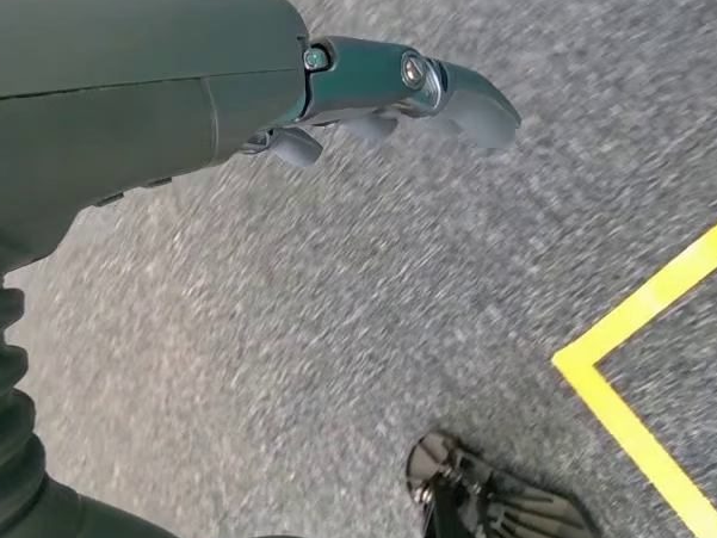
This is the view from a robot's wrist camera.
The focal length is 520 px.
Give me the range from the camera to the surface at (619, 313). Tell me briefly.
The surface at (619, 313) sits about 14.6 inches away.
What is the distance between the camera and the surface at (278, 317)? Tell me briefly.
Maybe 21.0 inches.
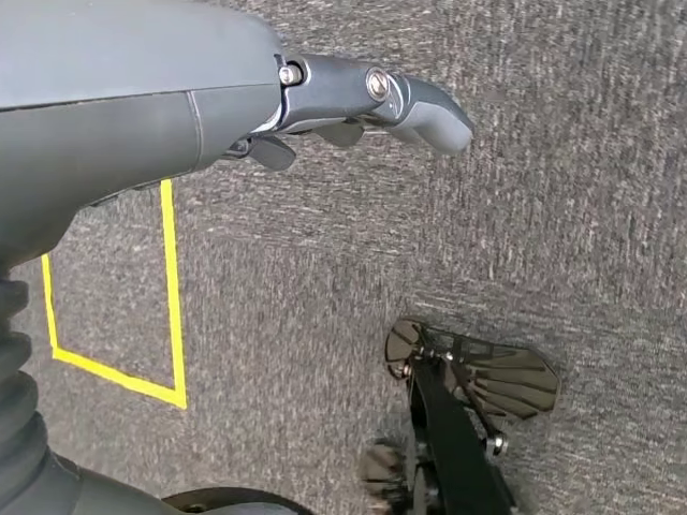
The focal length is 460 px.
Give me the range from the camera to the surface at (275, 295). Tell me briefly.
The surface at (275, 295) sits about 20.1 inches away.
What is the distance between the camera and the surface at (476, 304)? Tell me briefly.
Maybe 16.1 inches.
